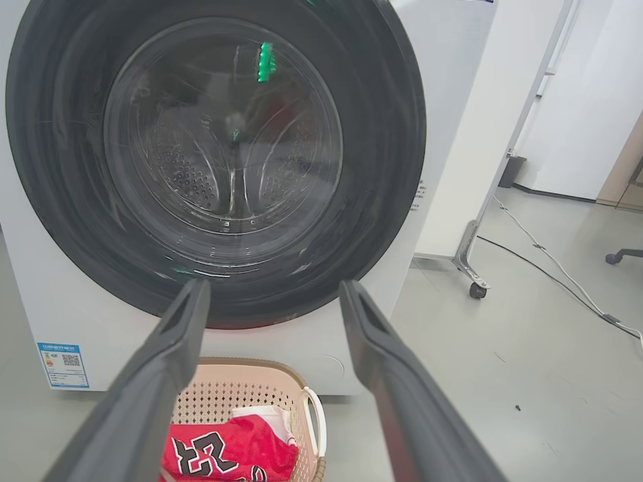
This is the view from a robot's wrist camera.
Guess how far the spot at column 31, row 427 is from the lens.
~45.5cm
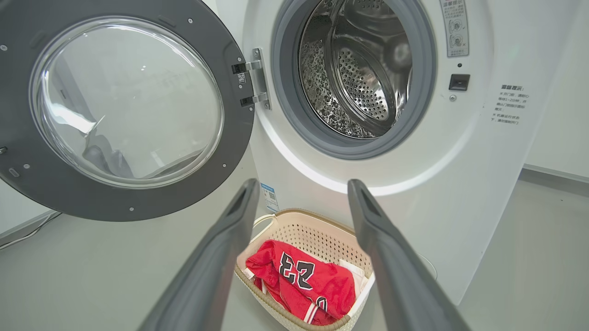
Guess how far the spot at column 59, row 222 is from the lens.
~91.2cm
